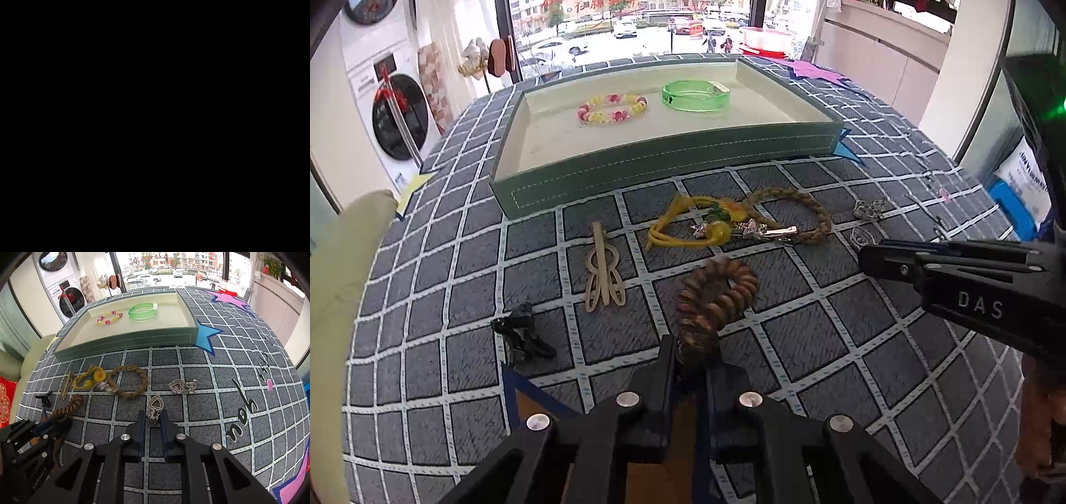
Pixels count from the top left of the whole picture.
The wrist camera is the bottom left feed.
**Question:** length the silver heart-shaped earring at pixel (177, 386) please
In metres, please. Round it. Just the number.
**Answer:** 0.03

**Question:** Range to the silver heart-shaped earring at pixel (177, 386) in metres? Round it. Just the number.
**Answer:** 0.14

